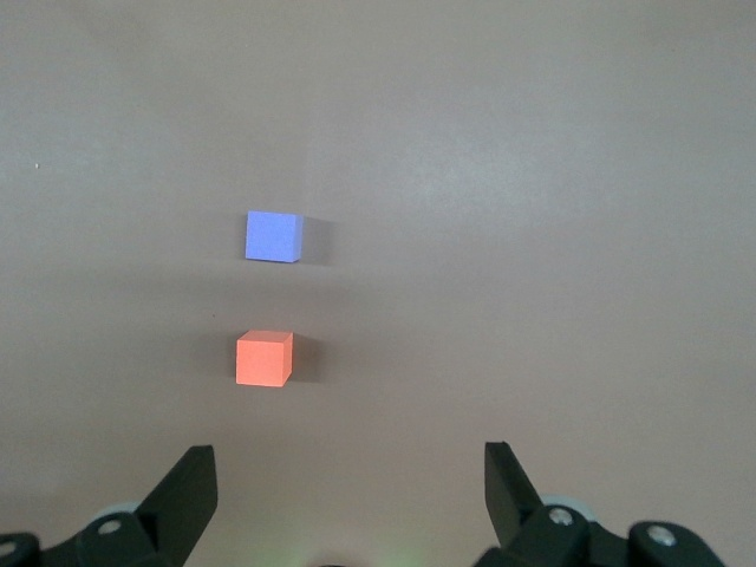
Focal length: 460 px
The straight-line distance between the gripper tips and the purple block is 17.4 inches.
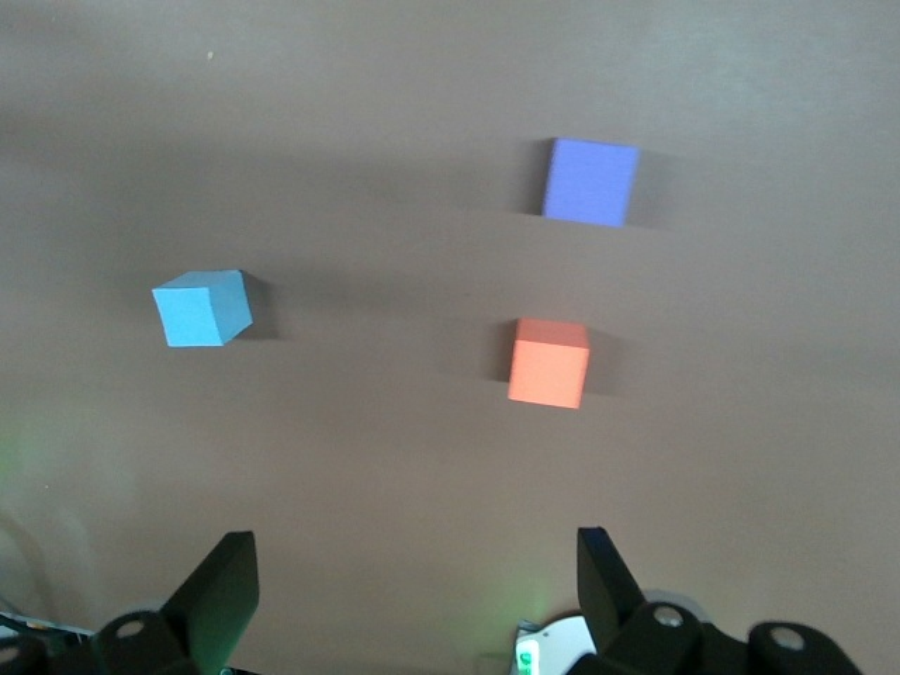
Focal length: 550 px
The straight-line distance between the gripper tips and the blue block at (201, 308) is 16.6 inches.
